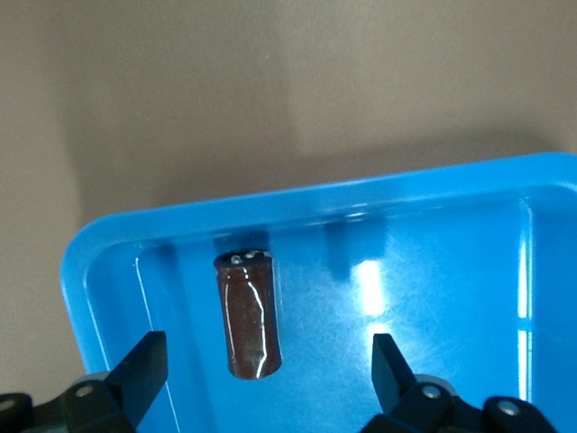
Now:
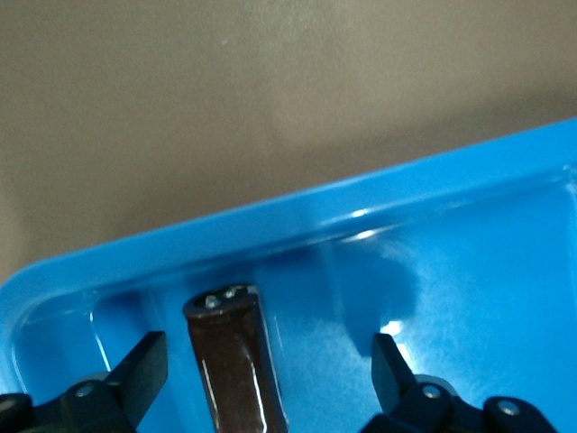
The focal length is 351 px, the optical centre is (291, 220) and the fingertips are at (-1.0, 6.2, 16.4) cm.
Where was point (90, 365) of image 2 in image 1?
[134, 300]
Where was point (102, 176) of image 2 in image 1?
[156, 152]
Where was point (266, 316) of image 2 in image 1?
[275, 276]
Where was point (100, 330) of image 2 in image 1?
[143, 273]
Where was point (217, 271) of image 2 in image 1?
[239, 237]
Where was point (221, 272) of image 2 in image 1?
[242, 238]
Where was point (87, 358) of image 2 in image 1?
[133, 294]
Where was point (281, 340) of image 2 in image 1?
[282, 295]
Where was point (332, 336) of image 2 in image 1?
[323, 297]
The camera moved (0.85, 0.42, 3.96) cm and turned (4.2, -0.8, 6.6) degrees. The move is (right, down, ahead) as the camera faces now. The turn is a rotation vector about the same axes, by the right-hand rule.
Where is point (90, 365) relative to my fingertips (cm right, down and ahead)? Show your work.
Same point in image 1: (134, 300)
Lens distortion: small
Without the rotation = (134, 300) rotated by (-4.2, 0.8, -6.6) degrees = (148, 345)
Shift in x = 148 - 90 = 58 px
Pixels from centre = 148 - 291 = -143 px
Depth = (focal length · move right - pixels from centre · move ahead) / shift = (351 · 0.85 - (-143) · 3.96) / 58 = (298.35 - (-566.28)) / 58 = 864.63 / 58 = 14.9 cm
Right of the camera ≈ -8.6 cm
Down from the camera ≈ 6.3 cm
Offset = (right, down, depth) - fingertips = (-8.6, 6.3, 14.9) - (-1.0, 6.2, 16.4) = (-7.6, 0.1, -1.5) cm
Between the fingers? no
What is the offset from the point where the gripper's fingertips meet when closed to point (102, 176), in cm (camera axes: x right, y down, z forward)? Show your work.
Same point in image 1: (156, 152)
Lens distortion: small
Without the rotation = (156, 152) rotated by (-4.2, 0.8, -6.6) degrees = (158, 194)
Shift in x = 158 - 102 = 56 px
Pixels from centre = 158 - 291 = -133 px
Depth = (focal length · move right - pixels from centre · move ahead) / shift = (351 · 0.85 - (-133) · 3.96) / 56 = (298.35 - (-526.68)) / 56 = 825.03 / 56 = 14.7 cm
Right of the camera = (x - centre x) · depth / focal length = (102 - 291) · 14.7 / 351 = -7.9 cm
Down from the camera = (y - centre y) · depth / focal length = (176 - 220) · 14.7 / 351 = -1.8 cm
Offset = (right, down, depth) - fingertips = (-7.9, -1.8, 14.7) - (-1.0, 6.2, 16.4) = (-6.9, -8.0, -1.7) cm
Between the fingers? no
